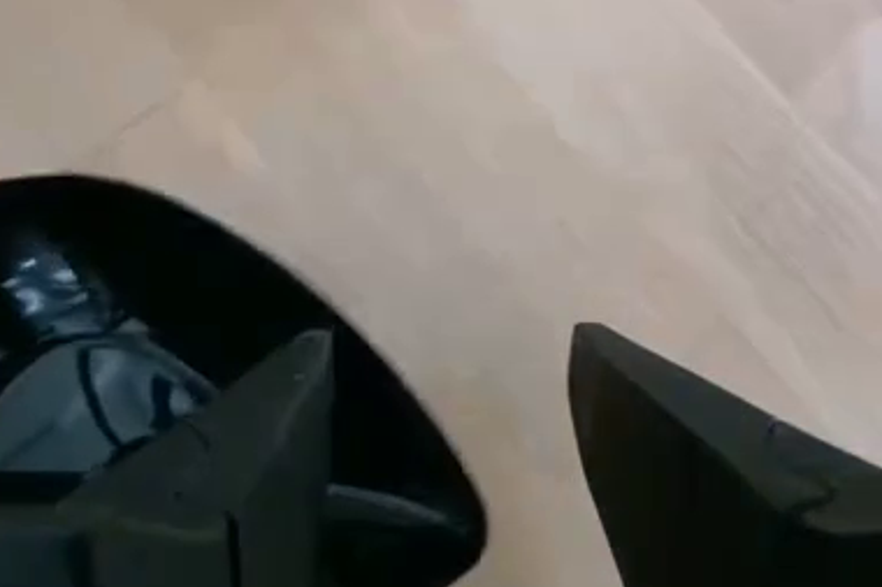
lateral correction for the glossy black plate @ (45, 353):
left
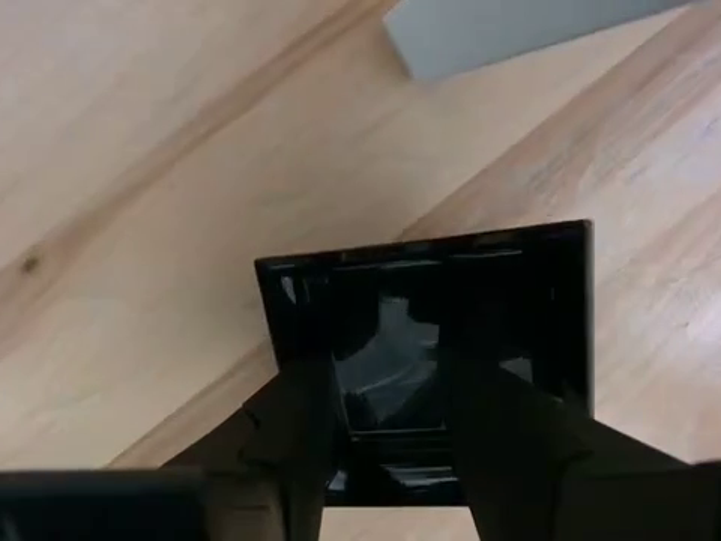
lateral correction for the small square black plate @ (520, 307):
right
